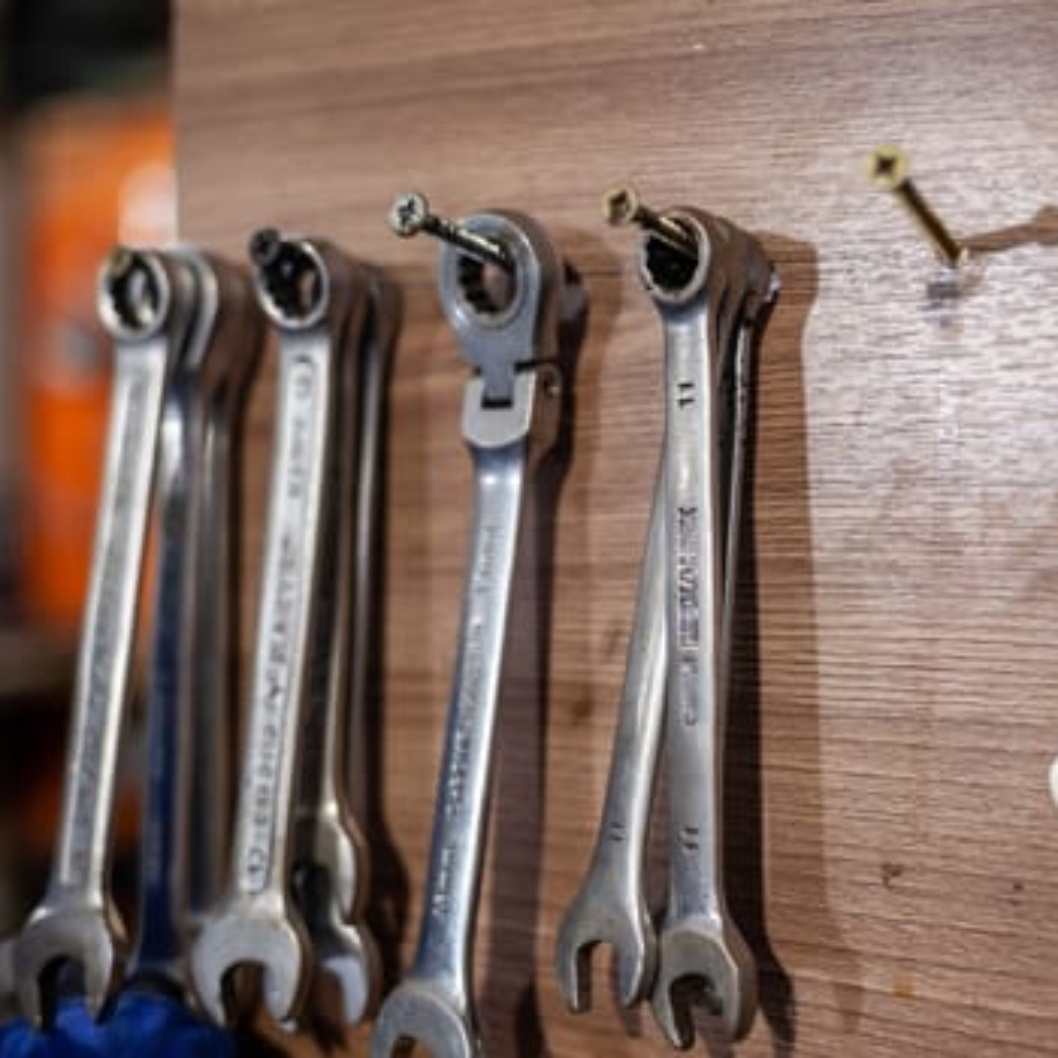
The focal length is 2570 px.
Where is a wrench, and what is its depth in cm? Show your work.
Pixel: (699, 590)
Opposite edges: (687, 1044), (705, 216)
Apparent size = sqrt((705 - 687)^2 + (1044 - 216)^2) = 828 px
Actual size ≈ 16.2 cm
Distance from the camera = focal length * actual size / apparent size = 2570 * 16.2 / 828 = 50.3 cm
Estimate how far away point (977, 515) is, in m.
0.504
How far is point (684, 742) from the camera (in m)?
0.501
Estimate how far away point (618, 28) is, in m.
0.545
